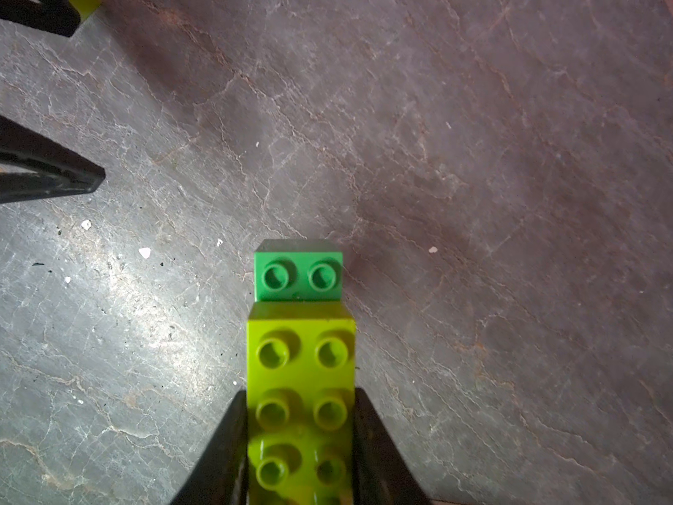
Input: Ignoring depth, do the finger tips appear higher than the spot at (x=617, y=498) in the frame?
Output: Yes.
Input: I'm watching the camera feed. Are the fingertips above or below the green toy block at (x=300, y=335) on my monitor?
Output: The fingertips appear below the green toy block at (x=300, y=335) in the picture.
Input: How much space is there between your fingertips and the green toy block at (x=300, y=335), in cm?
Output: It's 3.1 centimetres.
